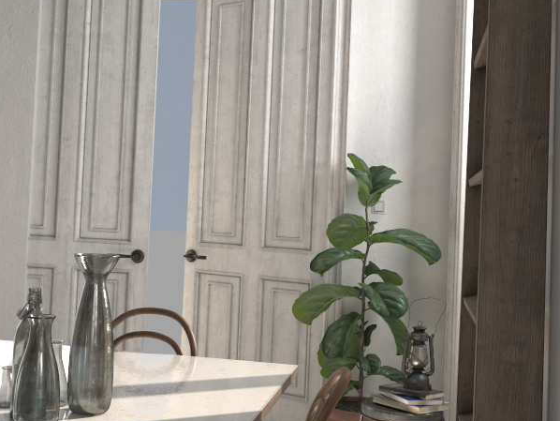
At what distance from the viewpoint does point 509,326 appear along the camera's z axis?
135cm

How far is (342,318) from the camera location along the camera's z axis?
14.2 ft

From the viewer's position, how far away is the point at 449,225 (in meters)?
4.44

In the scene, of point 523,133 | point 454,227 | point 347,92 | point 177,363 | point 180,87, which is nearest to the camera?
point 523,133

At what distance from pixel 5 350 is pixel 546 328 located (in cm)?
198

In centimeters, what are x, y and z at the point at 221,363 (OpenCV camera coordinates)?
(-19, 50, 277)

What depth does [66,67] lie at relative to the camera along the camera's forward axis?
509 cm

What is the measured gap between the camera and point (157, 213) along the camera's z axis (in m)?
47.1

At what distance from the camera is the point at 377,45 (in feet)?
15.6

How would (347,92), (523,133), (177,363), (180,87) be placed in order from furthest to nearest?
(180,87) → (347,92) → (177,363) → (523,133)

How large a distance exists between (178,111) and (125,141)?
42.1 metres

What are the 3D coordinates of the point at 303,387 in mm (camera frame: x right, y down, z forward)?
(136, 1028, 4895)

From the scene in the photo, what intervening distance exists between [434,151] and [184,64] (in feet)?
138

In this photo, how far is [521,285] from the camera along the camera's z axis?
1.35 metres

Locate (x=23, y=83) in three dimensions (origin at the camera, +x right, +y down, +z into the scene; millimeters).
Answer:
(-1613, -796, 5123)

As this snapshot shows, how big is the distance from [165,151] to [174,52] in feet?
18.2

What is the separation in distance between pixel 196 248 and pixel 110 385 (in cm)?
333

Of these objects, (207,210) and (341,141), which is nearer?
(341,141)

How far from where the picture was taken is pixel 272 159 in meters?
5.05

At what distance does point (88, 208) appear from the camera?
509 cm

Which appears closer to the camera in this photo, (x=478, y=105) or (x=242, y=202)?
(x=478, y=105)

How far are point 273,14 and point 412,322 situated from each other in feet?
6.60

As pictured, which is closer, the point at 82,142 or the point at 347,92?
the point at 347,92
